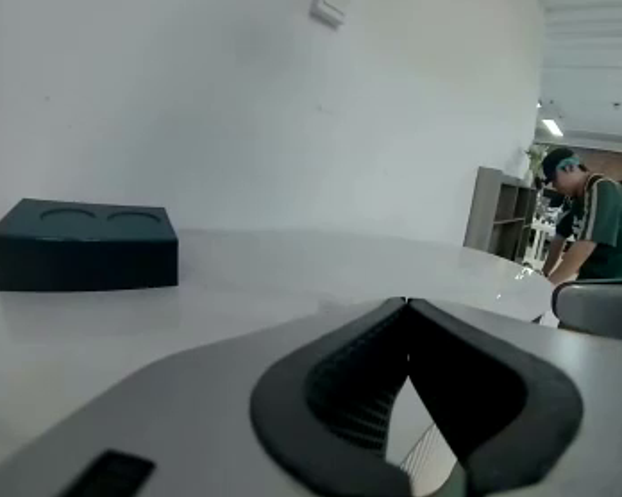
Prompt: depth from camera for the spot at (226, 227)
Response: About 636 mm

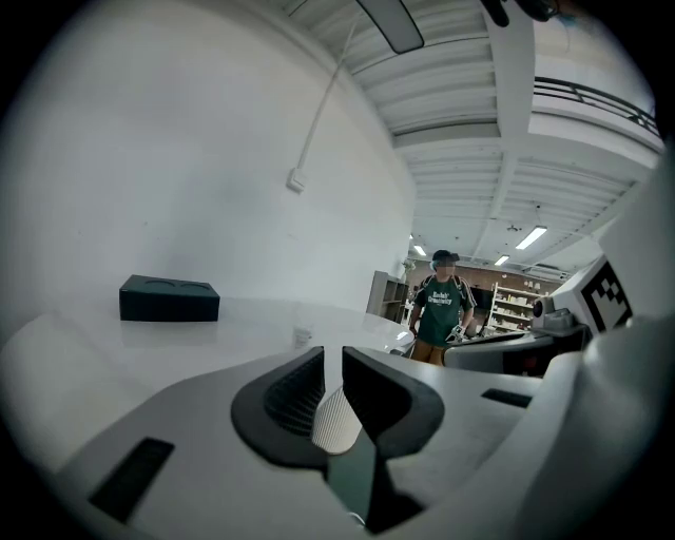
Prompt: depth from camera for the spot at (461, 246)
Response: About 3953 mm

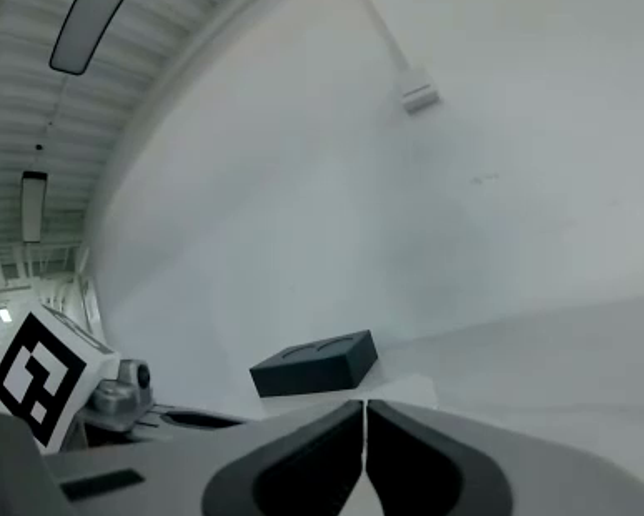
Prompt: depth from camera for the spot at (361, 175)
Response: About 612 mm

